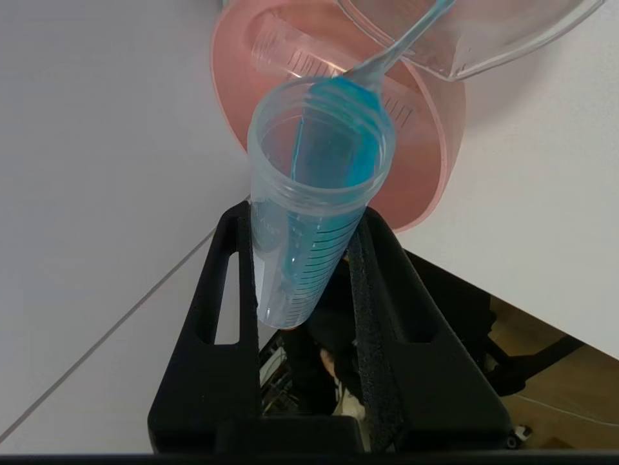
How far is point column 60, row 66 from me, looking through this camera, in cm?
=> 23
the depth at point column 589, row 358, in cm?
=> 158
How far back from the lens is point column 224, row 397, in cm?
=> 7
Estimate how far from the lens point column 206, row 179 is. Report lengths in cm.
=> 38
